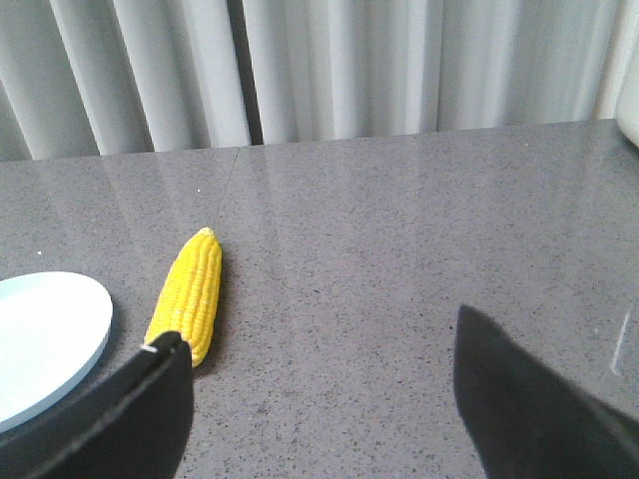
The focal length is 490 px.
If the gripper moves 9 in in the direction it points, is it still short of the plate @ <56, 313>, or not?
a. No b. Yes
b. Yes
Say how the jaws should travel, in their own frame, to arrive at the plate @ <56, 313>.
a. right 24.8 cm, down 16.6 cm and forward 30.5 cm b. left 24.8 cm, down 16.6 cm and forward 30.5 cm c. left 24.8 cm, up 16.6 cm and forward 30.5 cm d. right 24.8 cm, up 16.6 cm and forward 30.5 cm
b. left 24.8 cm, down 16.6 cm and forward 30.5 cm
